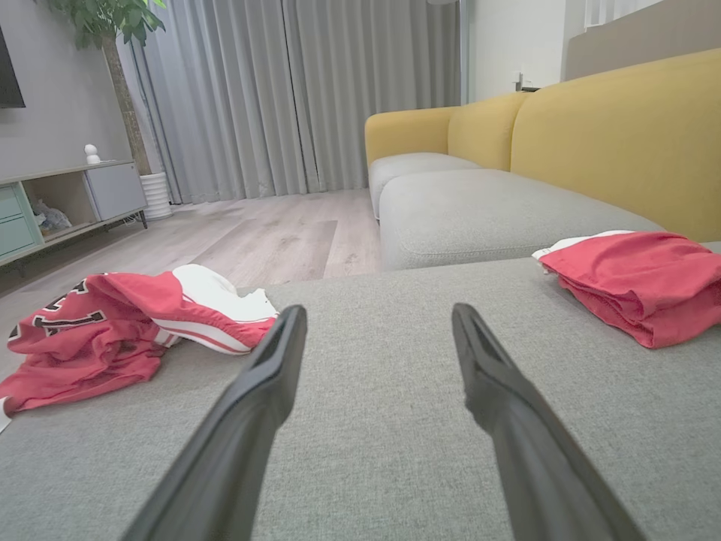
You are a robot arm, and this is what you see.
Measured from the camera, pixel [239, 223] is 105 inches away.
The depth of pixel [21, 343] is 13 inches.
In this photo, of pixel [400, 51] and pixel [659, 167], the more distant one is pixel [400, 51].
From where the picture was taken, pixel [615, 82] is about 38 inches away.
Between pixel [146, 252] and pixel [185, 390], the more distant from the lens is pixel [146, 252].
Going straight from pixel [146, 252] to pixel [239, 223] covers 27 inches.
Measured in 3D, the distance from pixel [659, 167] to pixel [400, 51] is 123 inches.
